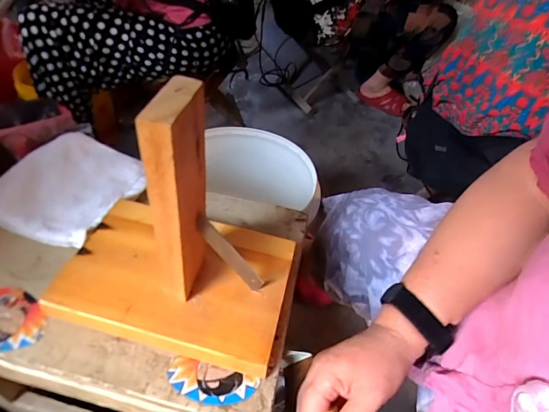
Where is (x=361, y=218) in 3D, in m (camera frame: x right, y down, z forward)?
(0.113, 0.016, 0.494)

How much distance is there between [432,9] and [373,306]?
3.443 ft

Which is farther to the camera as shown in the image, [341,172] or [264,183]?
[341,172]

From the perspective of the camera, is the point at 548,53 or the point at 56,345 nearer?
the point at 56,345

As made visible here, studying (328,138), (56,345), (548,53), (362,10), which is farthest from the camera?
(328,138)

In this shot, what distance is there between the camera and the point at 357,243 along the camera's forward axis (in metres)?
0.490

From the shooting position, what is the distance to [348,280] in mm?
527

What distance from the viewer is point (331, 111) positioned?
4.699 ft

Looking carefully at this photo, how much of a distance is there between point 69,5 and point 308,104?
814 millimetres

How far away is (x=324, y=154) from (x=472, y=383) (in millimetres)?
1013

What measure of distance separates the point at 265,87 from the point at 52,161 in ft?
3.738

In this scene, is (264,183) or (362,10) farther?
(362,10)

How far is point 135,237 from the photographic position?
15.54 inches

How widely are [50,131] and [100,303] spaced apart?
0.709 metres

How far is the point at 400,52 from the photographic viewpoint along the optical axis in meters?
1.235

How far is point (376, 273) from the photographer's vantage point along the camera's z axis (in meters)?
0.484

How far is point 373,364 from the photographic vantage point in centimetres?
32.0

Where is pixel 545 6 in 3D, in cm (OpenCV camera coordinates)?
(40.6, -29.8, 56.9)

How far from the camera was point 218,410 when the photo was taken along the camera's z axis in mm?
309

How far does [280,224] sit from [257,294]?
0.400ft

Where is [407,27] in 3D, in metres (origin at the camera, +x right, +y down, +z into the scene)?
(0.402, -0.540, 1.145)

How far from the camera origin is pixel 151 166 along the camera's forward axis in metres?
0.237

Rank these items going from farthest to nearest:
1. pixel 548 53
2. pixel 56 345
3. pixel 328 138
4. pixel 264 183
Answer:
1. pixel 328 138
2. pixel 264 183
3. pixel 548 53
4. pixel 56 345
